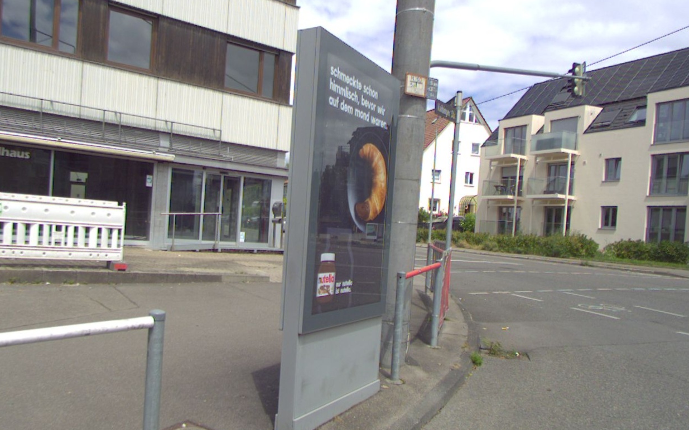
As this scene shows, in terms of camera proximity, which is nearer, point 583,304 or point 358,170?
point 358,170

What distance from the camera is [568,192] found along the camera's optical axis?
3654 cm

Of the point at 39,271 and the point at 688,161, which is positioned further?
the point at 688,161

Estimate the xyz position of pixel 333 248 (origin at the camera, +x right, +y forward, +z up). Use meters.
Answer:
(-0.08, 3.91, -0.23)

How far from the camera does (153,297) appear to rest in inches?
303

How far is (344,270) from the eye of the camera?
406 cm

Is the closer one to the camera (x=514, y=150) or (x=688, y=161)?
(x=688, y=161)

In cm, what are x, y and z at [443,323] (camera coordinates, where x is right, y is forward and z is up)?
(132, 781, -143)

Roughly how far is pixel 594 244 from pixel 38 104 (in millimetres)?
28588

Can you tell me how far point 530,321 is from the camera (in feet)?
29.8

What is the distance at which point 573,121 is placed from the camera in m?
37.8

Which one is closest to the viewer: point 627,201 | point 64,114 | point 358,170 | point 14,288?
point 358,170

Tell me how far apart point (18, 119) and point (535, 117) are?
34.8m

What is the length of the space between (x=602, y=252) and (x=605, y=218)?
360 cm

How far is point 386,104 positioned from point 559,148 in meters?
35.2

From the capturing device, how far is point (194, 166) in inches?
605

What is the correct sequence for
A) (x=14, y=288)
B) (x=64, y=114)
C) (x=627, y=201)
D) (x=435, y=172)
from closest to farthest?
(x=14, y=288), (x=64, y=114), (x=627, y=201), (x=435, y=172)

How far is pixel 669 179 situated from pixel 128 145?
97.6ft

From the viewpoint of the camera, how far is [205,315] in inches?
271

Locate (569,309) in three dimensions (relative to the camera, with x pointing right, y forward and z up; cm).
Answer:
(386, 1027, -161)

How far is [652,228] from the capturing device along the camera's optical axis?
33243 mm

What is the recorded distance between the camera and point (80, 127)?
13230 millimetres

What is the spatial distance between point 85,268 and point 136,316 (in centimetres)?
253
